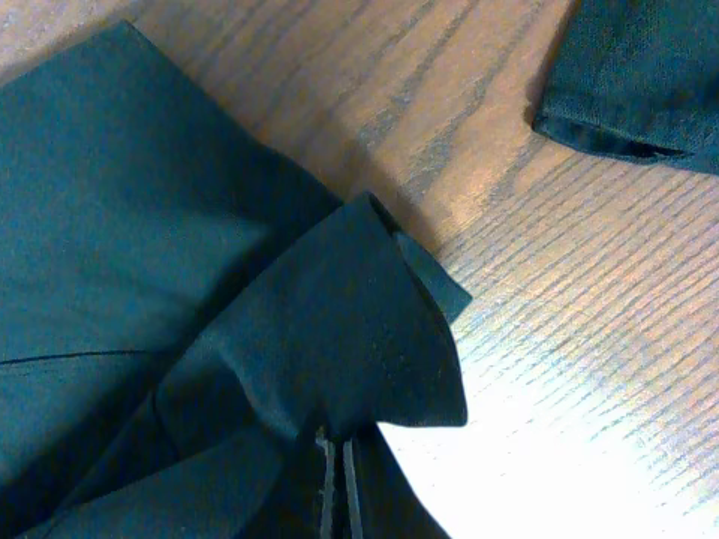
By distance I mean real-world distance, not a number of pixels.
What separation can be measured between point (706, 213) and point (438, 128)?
0.091 metres

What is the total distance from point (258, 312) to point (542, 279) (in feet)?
0.312

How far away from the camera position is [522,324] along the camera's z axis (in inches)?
6.62

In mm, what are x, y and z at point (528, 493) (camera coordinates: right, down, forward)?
(61, 81, 178)

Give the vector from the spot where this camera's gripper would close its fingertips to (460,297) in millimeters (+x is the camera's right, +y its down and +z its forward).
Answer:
(39, -25, 71)

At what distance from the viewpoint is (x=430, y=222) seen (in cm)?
16.3

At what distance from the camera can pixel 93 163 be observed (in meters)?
0.156

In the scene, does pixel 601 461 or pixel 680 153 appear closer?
pixel 680 153

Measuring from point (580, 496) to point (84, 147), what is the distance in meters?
0.211

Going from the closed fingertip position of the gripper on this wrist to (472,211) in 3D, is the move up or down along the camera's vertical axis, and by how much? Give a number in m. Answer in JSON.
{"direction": "up", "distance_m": 0.053}

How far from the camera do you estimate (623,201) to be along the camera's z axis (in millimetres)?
161

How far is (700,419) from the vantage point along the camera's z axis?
0.172 metres

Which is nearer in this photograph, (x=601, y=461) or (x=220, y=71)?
(x=220, y=71)

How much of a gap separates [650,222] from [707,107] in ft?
0.120

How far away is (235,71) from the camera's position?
0.510 ft

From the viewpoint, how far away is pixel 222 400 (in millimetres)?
168

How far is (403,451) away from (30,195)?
0.157 meters

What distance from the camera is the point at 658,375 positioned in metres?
0.170

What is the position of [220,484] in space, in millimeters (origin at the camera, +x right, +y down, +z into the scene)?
(-49, 76, 170)

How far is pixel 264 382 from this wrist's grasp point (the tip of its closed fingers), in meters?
0.062

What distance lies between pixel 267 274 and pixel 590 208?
0.354 ft

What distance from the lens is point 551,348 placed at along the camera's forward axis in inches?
6.66

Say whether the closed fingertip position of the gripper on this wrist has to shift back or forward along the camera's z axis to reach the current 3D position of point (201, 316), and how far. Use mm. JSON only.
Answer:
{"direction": "forward", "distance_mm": 73}

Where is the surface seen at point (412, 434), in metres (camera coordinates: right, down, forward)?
(0.019, 0.059, 0.175)
